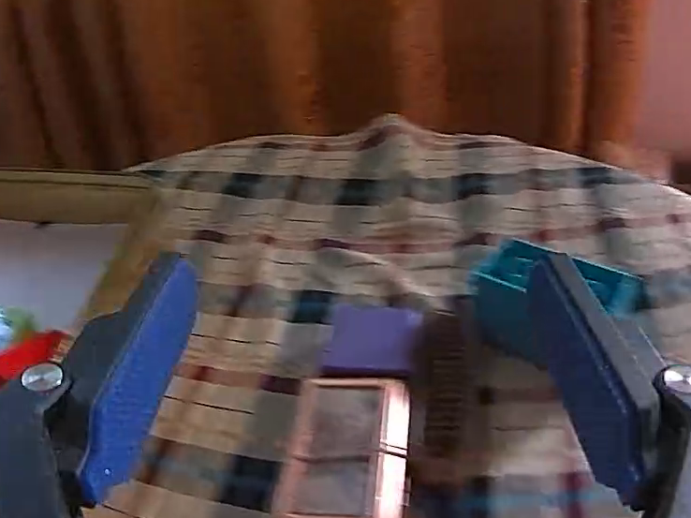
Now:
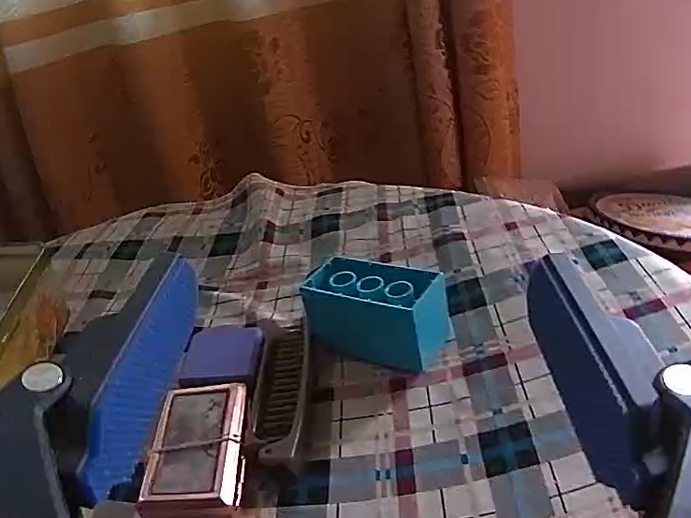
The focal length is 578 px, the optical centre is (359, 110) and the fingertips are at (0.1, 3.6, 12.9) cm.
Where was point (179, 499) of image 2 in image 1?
out of view
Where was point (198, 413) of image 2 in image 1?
[347, 413]
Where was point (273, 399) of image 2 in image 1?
[437, 402]
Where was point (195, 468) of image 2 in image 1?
[346, 484]
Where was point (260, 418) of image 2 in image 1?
[426, 425]
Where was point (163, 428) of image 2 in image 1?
[306, 429]
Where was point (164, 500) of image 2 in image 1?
out of view
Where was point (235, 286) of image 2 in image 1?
[371, 245]
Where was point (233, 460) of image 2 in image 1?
[395, 477]
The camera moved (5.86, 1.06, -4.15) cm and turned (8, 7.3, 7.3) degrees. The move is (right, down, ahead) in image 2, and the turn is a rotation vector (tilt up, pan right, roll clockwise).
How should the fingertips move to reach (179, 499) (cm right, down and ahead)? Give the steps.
In image 1: out of view, so can't triangulate
Depth by eye ≈ 17.6 cm
Right of the camera ≈ -6.9 cm
Down from the camera ≈ 14.9 cm
Offset = (right, down, depth) - fingertips = (-6.9, 14.9, 17.6) - (0.1, 3.6, 12.9) = (-7.0, 11.3, 4.7) cm
Between the fingers? no
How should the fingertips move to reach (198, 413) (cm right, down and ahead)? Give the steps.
In image 1: (347, 413)
Lens distortion: too large to triangulate
Depth by eye ≈ 22.3 cm
Right of the camera ≈ -7.1 cm
Down from the camera ≈ 13.4 cm
Offset = (right, down, depth) - fingertips = (-7.1, 13.4, 22.3) - (0.1, 3.6, 12.9) = (-7.2, 9.8, 9.4) cm
Between the fingers? no
